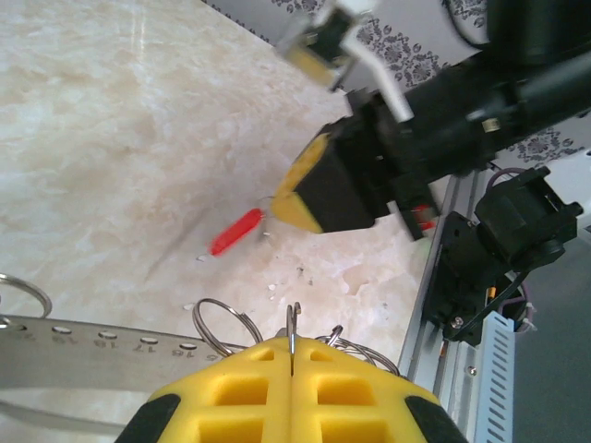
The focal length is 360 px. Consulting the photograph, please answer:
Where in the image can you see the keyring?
(47, 305)

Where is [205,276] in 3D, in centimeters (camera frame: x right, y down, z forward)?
(-7.8, 4.8, 33.8)

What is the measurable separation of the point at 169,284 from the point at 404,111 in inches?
9.47

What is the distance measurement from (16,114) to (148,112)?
0.435ft

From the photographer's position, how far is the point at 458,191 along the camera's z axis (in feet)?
1.897

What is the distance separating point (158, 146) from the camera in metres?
0.414

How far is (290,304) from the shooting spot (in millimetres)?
352

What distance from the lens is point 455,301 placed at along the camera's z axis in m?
0.414

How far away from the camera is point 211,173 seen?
416 millimetres

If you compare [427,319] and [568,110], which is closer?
[568,110]

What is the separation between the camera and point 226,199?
40.2 cm

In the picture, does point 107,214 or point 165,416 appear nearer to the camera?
point 165,416

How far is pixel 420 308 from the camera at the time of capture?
0.406 m

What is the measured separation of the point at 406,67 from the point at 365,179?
520mm

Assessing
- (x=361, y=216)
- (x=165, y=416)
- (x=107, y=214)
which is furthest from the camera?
(x=107, y=214)

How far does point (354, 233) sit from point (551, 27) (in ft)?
1.009

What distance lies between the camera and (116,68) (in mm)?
468

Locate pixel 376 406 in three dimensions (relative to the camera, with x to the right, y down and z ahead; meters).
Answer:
(0.015, 0.031, 0.062)
